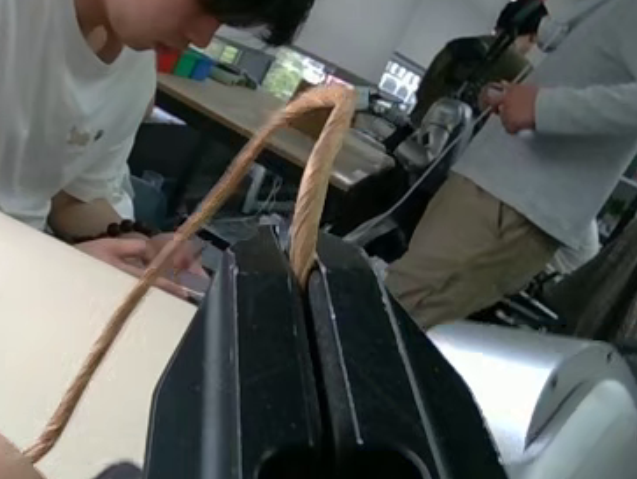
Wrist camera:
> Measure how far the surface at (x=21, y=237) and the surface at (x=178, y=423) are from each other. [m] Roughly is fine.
0.56 m
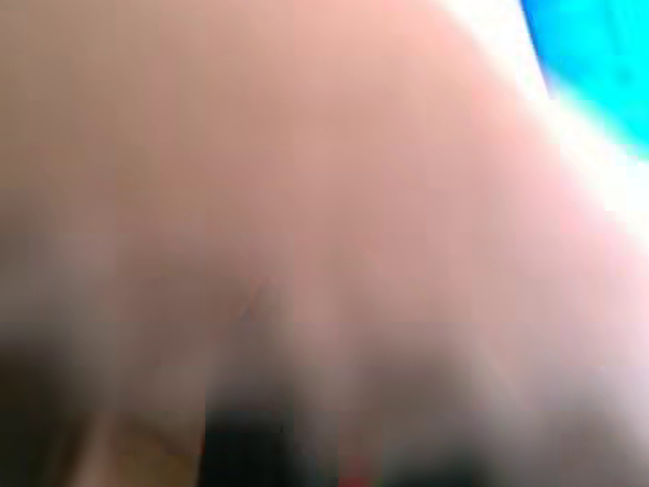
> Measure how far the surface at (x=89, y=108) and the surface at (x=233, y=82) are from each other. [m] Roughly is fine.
0.02 m
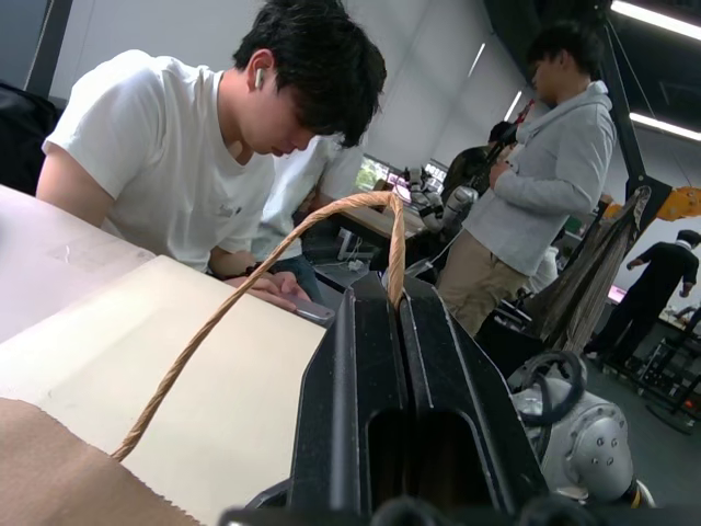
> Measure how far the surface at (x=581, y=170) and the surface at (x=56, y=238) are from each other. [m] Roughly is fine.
1.29 m
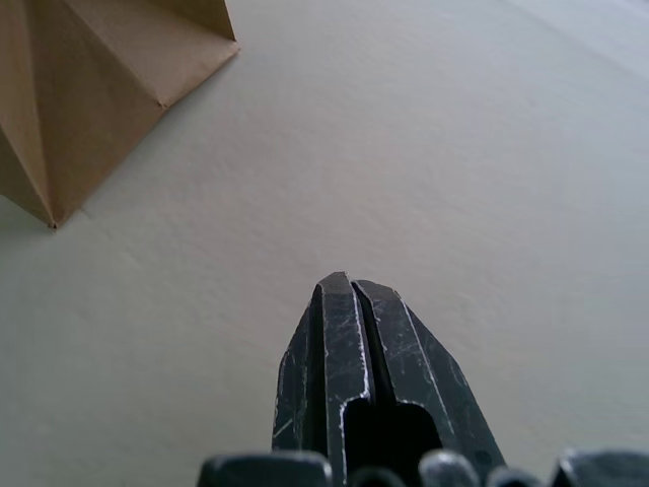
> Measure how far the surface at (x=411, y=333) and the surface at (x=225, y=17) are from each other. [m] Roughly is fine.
0.16 m
